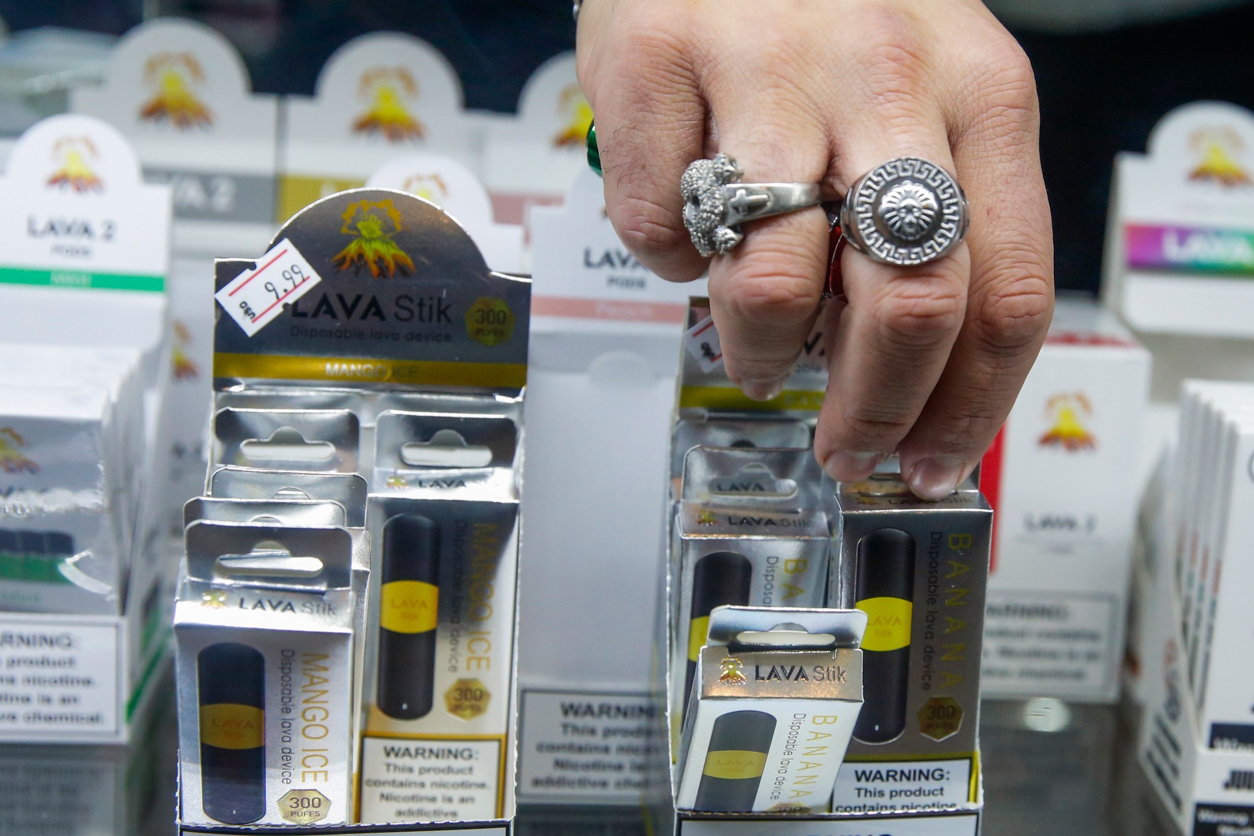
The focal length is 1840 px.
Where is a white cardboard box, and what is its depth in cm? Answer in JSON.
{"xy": [1066, 513], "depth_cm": 48.9}
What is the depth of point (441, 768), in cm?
38.1
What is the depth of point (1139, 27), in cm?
56.4
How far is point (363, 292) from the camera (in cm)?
38.4
